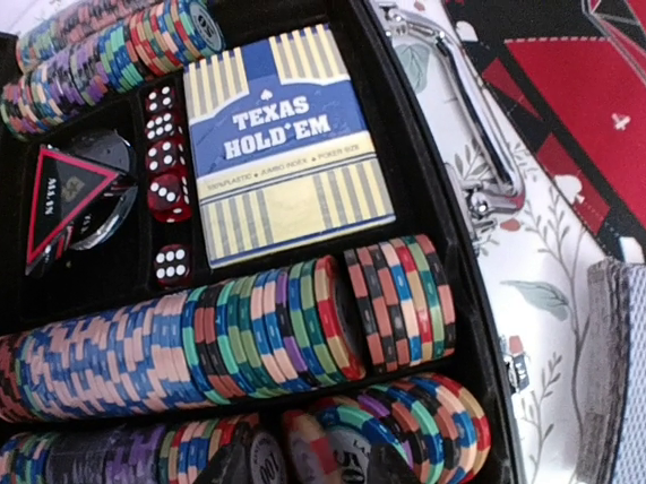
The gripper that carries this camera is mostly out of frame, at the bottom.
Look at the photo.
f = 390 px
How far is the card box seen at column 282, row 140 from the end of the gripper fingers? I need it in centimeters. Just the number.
10.4
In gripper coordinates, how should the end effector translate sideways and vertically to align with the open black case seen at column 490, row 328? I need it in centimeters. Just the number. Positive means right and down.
+5.3, -2.6
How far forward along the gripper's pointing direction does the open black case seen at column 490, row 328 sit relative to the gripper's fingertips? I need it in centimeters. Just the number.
2.3
